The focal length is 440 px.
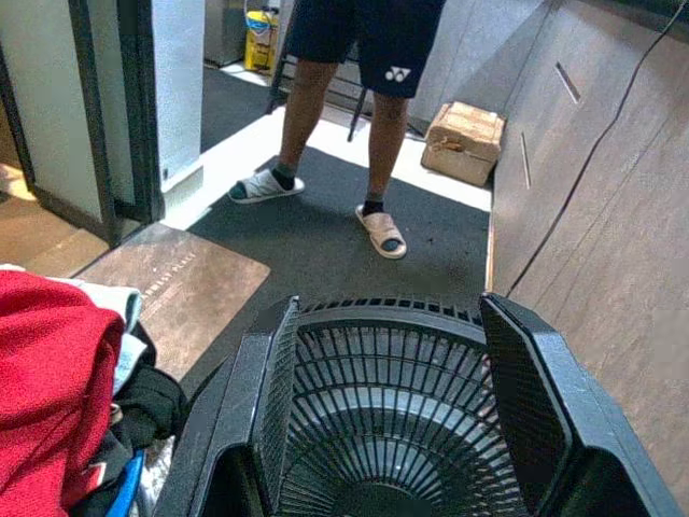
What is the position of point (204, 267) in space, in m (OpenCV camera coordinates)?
(-0.351, 0.035, 1.073)

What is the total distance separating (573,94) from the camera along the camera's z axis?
1.088m

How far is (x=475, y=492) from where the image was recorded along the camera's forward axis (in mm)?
303

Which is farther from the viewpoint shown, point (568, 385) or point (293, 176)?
point (293, 176)

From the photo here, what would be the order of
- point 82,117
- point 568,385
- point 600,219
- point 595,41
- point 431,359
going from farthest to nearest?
point 595,41 → point 82,117 → point 600,219 → point 431,359 → point 568,385

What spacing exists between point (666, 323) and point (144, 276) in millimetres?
980

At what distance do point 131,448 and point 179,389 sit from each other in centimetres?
6.6

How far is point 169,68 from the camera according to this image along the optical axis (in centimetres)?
100.1

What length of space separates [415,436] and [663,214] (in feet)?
1.524

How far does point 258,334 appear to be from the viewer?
8.7 cm

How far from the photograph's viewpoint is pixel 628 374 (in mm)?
511

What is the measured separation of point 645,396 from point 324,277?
78.1 cm

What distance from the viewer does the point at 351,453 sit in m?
0.323

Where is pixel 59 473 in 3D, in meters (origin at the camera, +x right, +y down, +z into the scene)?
(-0.132, 0.101, 0.200)

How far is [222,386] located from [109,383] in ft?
0.695

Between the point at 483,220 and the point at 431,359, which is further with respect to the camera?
the point at 483,220

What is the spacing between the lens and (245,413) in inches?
2.78

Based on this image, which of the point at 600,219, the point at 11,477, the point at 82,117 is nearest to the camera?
the point at 11,477

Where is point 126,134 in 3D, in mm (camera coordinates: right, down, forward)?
(-508, -276, 1002)

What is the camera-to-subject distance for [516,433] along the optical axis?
0.087m

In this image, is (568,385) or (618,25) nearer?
(568,385)

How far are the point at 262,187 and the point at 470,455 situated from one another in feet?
3.678

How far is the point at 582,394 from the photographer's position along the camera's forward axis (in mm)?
72
